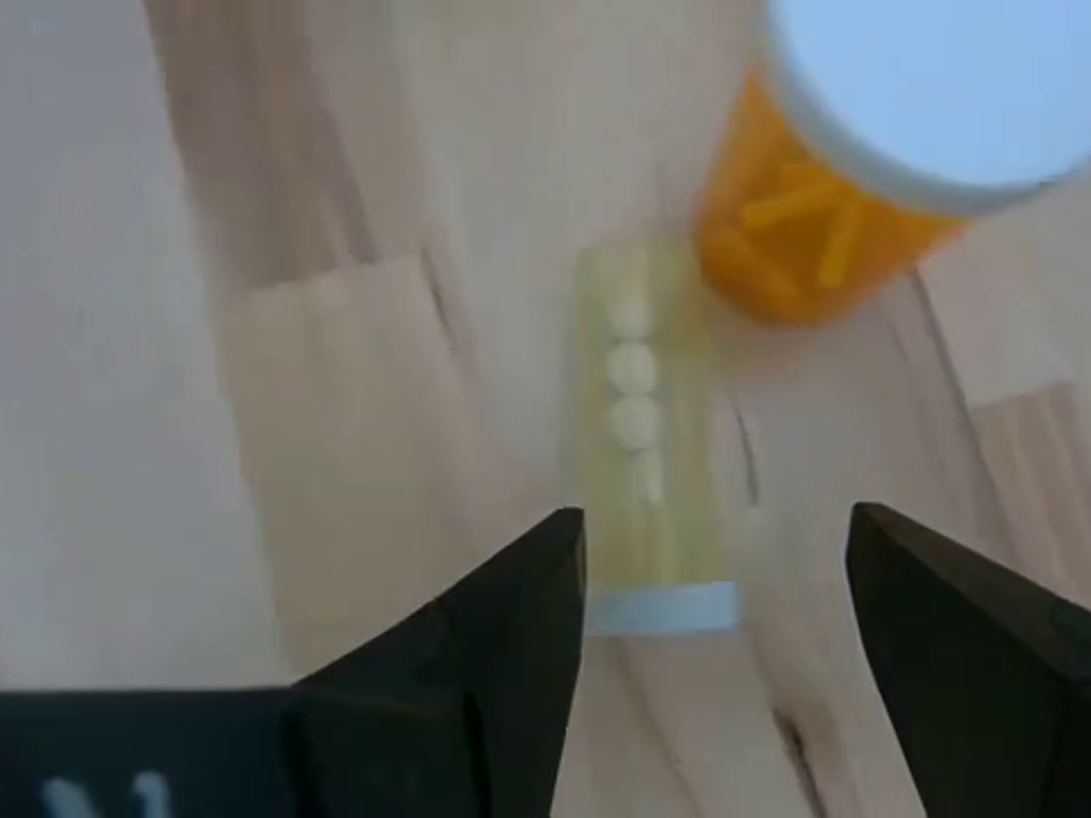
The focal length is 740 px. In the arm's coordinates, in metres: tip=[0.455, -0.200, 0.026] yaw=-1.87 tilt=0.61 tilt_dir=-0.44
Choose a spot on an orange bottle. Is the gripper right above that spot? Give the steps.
Orange bottle: pixel (928, 105)
Going straight down, the gripper lands at: (693, 553)
Gap right in the picture: about 0.014 m
Gap up in the picture: about 0.042 m
Picture right, in the arm's axes = (cos(yaw), sin(yaw)) = (cos(-1.87), sin(-1.87)) = (-0.295, -0.956)
Picture up, in the arm's axes = (-sin(yaw), cos(yaw)) = (0.956, -0.295)
Move = gap right * picture right + gap up * picture up = 0.014 * (-0.295, -0.956) + 0.042 * (0.956, -0.295) = (0.036, -0.026) m
New position = tip + move = (0.455, -0.200) + (0.036, -0.026) = (0.491, -0.226) m
Length of the move = sqrt(0.036^2 + (-0.026)^2) = 0.044 m
Lined up (within 0.02 m)? 0.044 >= 0.02, so no
